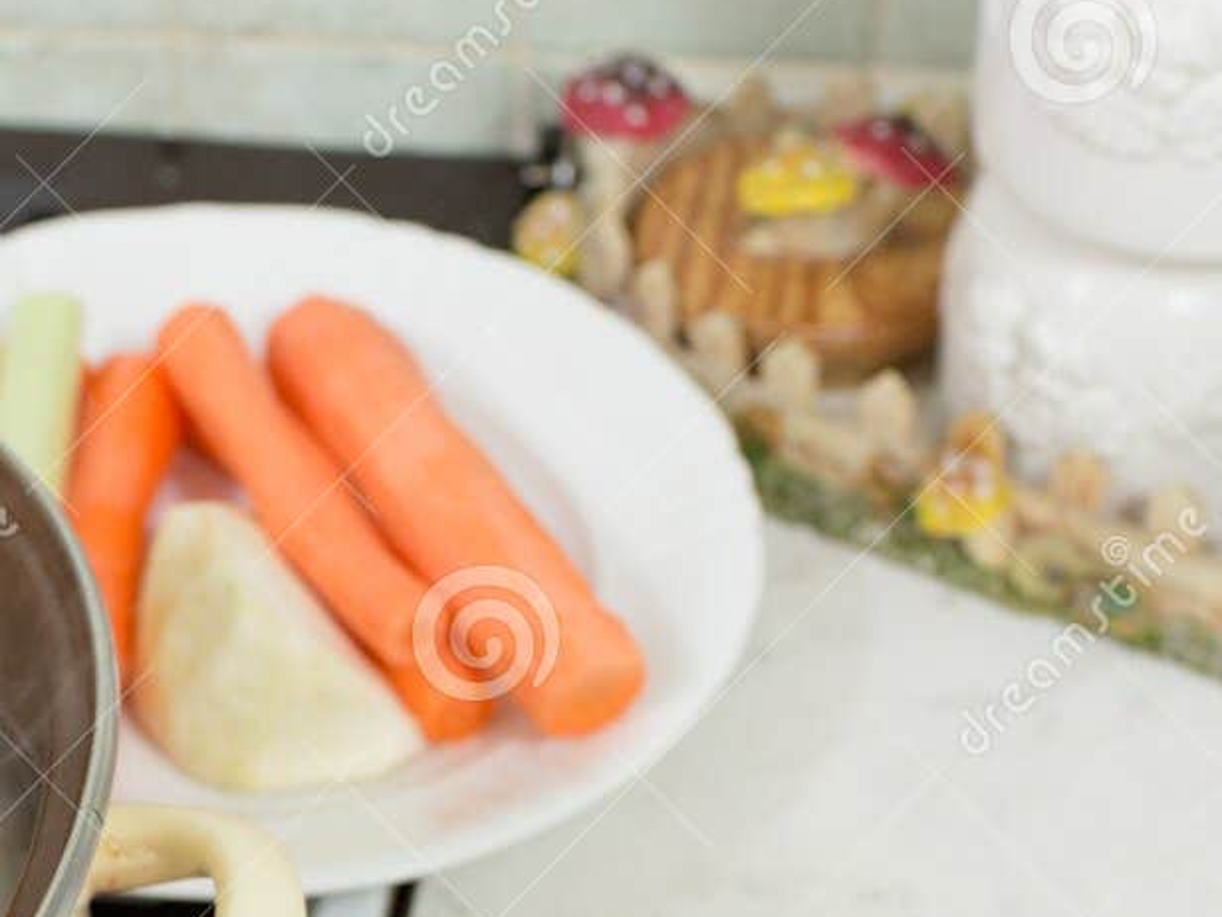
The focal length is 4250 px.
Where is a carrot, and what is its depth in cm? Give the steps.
Pixel: (453, 511)
Edges: (290, 310), (617, 717)
Size in pixels = √((617 - 290)² + (717 - 310)²) = 522 px
Physical size ≈ 11.5 cm
Depth = focal length · physical size / size in pixels = 4250 · 11.5 / 522 = 93.6 cm
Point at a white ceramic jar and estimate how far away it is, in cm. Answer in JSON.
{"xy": [1151, 354], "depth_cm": 91.6}
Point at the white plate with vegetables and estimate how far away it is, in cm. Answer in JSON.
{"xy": [360, 517], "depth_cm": 95.0}
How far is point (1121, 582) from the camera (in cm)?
92.8
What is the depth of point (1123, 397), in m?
0.925
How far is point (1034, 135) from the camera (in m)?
0.896
